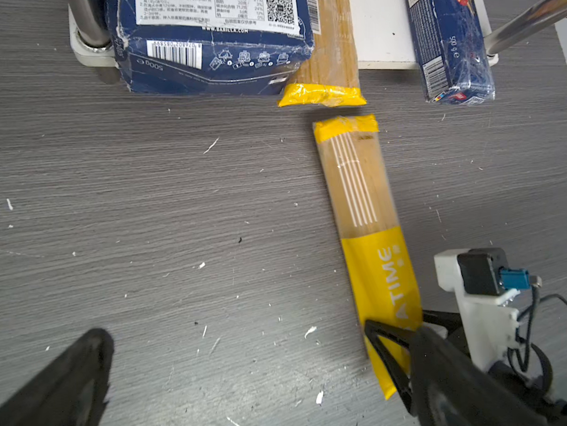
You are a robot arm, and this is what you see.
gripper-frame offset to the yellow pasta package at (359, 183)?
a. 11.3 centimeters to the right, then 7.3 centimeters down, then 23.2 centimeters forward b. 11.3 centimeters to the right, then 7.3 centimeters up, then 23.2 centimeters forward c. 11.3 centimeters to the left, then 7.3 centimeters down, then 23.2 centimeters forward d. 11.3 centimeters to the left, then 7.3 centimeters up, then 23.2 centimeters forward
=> a. 11.3 centimeters to the right, then 7.3 centimeters down, then 23.2 centimeters forward
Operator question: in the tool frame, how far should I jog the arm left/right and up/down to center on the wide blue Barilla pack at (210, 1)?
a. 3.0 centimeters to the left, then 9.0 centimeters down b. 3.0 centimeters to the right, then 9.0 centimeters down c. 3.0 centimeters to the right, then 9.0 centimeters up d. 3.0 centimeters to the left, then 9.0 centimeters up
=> d. 3.0 centimeters to the left, then 9.0 centimeters up
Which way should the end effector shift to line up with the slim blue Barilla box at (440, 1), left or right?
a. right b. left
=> a. right
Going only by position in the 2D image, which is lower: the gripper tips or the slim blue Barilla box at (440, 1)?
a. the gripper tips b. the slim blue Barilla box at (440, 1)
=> a. the gripper tips
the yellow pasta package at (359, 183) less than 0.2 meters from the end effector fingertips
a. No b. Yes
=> a. No
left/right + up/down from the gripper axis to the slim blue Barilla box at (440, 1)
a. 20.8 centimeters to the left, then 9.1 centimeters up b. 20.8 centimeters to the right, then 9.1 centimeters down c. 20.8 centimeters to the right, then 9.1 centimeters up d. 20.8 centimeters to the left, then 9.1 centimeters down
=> c. 20.8 centimeters to the right, then 9.1 centimeters up
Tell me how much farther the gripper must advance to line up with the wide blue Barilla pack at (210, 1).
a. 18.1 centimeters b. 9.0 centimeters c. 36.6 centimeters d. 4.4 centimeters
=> a. 18.1 centimeters
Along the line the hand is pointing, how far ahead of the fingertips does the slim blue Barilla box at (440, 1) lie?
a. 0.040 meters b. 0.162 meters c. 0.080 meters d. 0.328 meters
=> d. 0.328 meters
